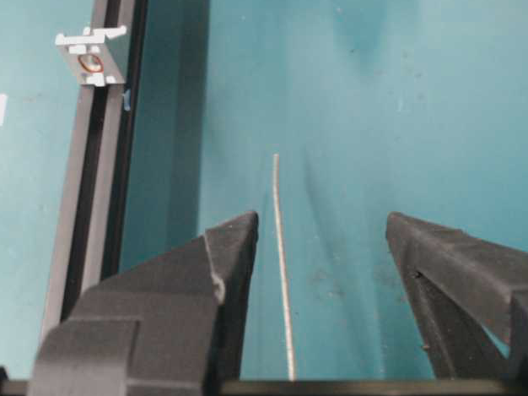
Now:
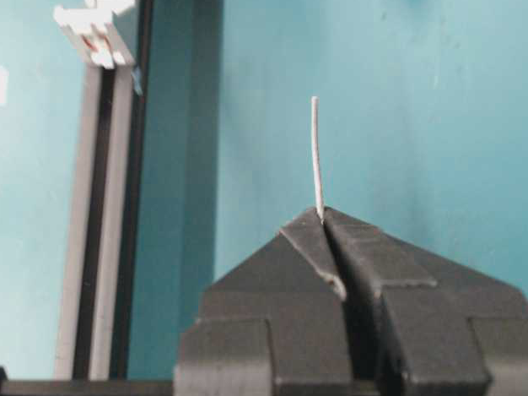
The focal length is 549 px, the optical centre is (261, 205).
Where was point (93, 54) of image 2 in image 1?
[86, 74]
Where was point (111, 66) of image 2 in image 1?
[103, 84]
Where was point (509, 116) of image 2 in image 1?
[466, 139]
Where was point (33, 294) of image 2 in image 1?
[21, 298]
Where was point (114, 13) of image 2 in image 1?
[107, 37]
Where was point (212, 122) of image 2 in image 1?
[195, 142]
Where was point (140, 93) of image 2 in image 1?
[129, 110]
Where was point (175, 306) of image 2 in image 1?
hidden
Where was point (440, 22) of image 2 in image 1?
[403, 56]
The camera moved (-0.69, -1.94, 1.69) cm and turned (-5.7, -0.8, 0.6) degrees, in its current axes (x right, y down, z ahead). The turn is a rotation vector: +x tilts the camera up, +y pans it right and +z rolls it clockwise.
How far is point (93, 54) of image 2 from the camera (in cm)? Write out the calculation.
In image 1: (86, 74)
Lens distortion: small
With the camera's turn undone = (86, 74) rotated by (5.7, 0.8, -0.6) degrees = (88, 17)
Disparity in y = 17 - 54 = -37 px
Pixels from centre = 17 - 205 = -188 px
Depth = (focal length · move down - pixels from centre · move ahead) / disparity = (549 · (-1.94) - (-188) · 1.69) / (-37) = (-1065.06 - (-317.72)) / (-37) = -747.34 / (-37) = 20.2 cm
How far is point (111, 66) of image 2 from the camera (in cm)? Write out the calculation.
In image 1: (103, 84)
Lens distortion: small
With the camera's turn undone = (103, 84) rotated by (5.7, 0.8, -0.6) degrees = (106, 28)
Disparity in y = 28 - 66 = -38 px
Pixels from centre = 28 - 205 = -177 px
Depth = (focal length · move down - pixels from centre · move ahead) / disparity = (549 · (-1.94) - (-177) · 1.69) / (-38) = (-1065.06 - (-299.13)) / (-38) = -765.93 / (-38) = 20.2 cm
